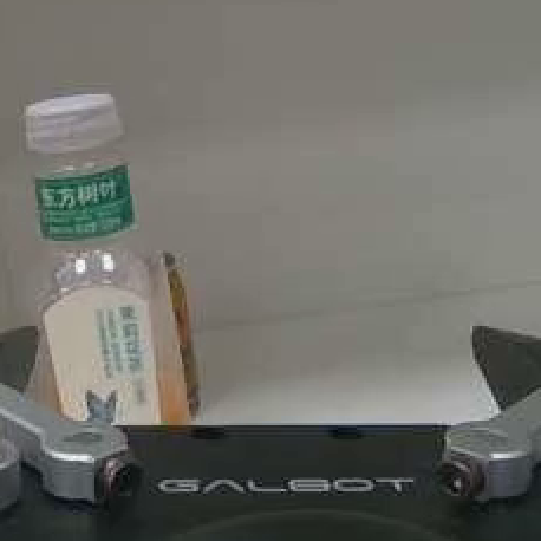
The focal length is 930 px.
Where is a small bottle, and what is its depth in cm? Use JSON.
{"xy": [98, 301], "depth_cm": 39.1}
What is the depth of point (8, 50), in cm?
63.6
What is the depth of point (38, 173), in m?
0.398
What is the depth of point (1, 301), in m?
0.627
